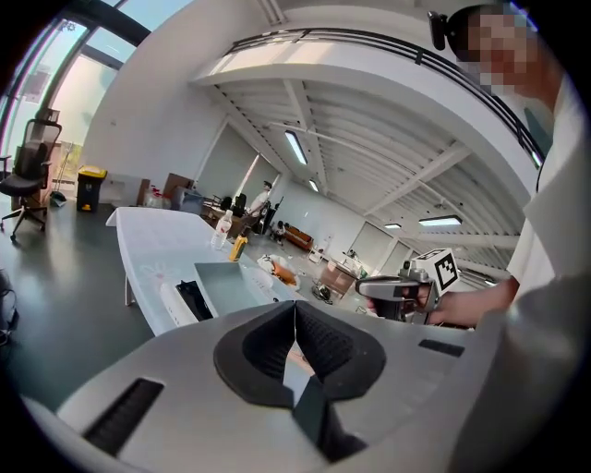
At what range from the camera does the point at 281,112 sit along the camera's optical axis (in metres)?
2.076

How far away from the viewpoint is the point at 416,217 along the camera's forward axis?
9.836 ft

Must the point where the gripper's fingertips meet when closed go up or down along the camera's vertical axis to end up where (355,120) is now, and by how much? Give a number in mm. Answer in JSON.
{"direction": "up", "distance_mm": 1595}

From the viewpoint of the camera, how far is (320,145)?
8.734 ft

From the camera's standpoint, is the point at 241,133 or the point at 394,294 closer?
the point at 394,294

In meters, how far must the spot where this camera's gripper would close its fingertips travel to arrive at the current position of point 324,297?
3.199

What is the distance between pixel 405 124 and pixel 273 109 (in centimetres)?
220.6

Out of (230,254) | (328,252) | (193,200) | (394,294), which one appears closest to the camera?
(394,294)

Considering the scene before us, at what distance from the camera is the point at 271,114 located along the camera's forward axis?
2256mm

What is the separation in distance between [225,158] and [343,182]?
3.413 m

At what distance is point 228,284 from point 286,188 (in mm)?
5271

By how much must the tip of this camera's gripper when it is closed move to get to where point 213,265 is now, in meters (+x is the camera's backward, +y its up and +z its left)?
(-0.263, -0.039, 0.247)

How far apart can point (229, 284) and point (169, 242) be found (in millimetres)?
427

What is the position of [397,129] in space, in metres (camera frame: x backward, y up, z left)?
(-1.217, 1.264, -1.243)

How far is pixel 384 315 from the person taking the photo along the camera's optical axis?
8.82 inches

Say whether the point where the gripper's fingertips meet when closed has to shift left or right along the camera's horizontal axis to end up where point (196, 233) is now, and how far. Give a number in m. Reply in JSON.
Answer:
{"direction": "left", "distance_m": 0.599}

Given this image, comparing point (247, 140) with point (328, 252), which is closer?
point (247, 140)

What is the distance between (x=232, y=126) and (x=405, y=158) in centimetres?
371.5

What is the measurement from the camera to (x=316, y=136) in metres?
2.295

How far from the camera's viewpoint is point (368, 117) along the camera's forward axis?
1.310 m

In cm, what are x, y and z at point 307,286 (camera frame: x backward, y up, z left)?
(-313.1, -123.3, -31.2)

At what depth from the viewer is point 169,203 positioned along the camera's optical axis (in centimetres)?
213.5

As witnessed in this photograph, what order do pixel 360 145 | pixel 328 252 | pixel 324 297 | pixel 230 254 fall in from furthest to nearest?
pixel 328 252 → pixel 324 297 → pixel 360 145 → pixel 230 254

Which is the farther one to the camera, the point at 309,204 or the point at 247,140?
the point at 309,204

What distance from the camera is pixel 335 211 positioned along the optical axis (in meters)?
4.842

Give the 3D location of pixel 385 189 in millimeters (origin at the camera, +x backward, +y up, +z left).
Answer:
(-2852, 1042, -2130)

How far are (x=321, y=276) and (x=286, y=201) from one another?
314.7 cm
